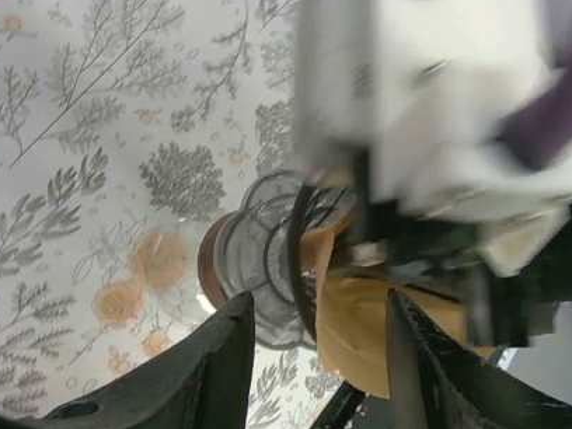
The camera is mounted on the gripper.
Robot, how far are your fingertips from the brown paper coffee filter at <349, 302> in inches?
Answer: Around 2 inches
